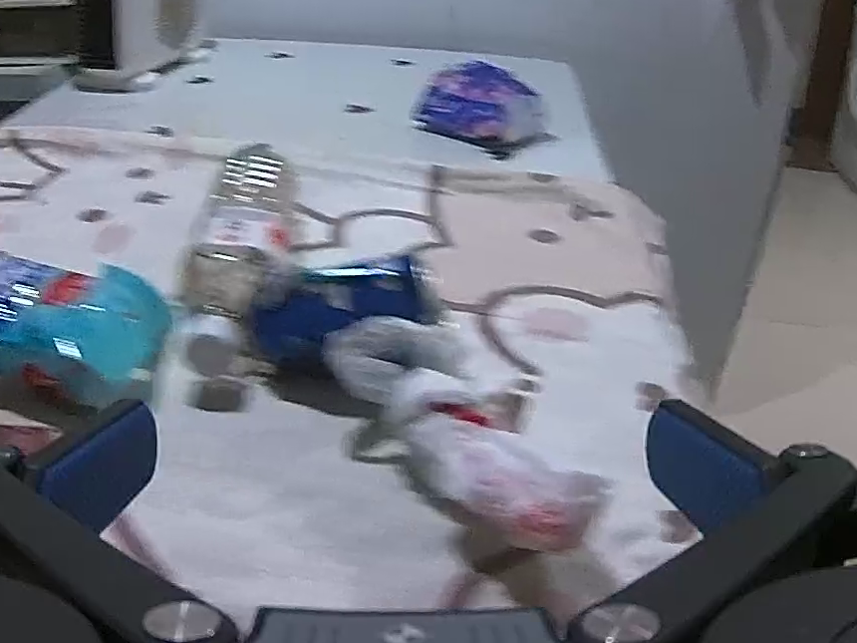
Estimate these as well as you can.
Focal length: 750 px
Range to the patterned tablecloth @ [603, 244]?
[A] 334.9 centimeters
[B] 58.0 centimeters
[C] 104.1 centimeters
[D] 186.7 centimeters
B
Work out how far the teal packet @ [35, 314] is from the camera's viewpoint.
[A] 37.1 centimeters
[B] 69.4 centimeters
A
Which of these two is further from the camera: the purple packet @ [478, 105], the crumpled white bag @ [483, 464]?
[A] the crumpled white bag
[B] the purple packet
B
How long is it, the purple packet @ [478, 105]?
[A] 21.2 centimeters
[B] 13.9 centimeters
B
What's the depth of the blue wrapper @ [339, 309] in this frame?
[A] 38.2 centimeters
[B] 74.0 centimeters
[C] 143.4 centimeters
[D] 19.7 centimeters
A
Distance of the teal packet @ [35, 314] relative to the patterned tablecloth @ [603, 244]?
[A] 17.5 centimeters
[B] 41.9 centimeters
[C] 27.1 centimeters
B
